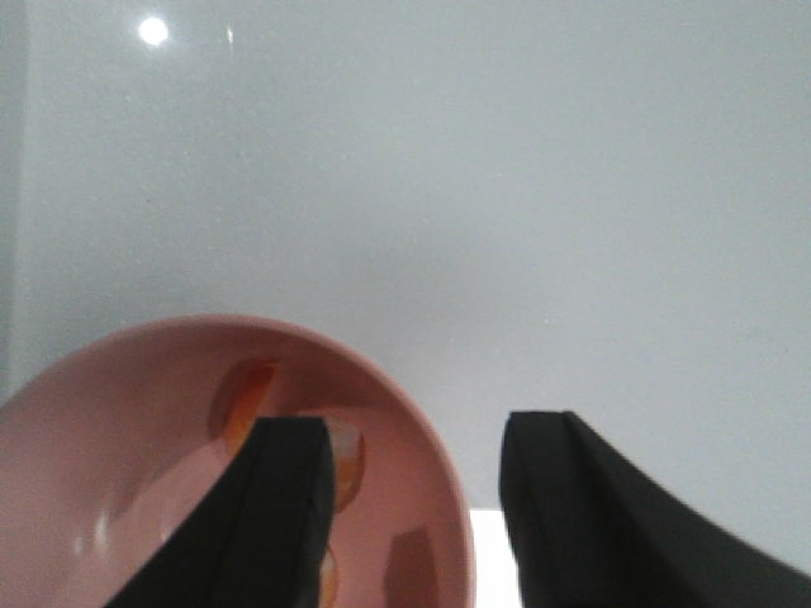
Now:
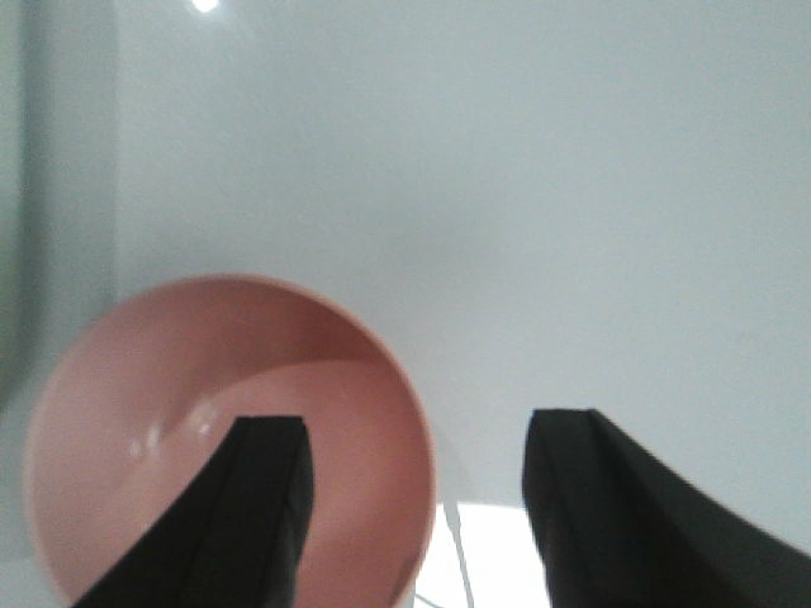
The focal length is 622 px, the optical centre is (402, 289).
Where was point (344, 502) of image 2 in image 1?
hidden
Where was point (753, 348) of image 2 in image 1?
[755, 346]
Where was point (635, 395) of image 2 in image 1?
[630, 407]
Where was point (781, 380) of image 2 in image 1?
[788, 380]
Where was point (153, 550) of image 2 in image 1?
on the gripper
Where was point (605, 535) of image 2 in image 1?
on the gripper
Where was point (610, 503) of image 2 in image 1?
on the gripper
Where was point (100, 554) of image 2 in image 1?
out of view
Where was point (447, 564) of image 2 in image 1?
out of view
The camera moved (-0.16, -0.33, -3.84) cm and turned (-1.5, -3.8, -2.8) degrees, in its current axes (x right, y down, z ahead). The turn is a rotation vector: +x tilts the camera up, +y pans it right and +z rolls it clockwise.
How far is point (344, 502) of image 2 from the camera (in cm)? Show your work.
Match in image 1: hidden, so can't triangulate
Depth by eye ≈ 23.5 cm
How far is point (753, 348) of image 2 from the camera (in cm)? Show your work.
Match in image 1: (755, 346)
Lens distortion: small
Corrected for the turn = (755, 346) rotated by (1.5, 3.8, 2.8) degrees = (808, 350)
Shift in x = 808 - 753 = 55 px
Pixels from centre = 808 - 402 = 406 px
Depth = (focal length × move right - pixels from centre × move ahead) / shift = (622 × (-0.16) - 406 × (-3.84)) / 55 = (-99.52 - (-1559.04)) / 55 = 1459.52 / 55 = 26.5 cm
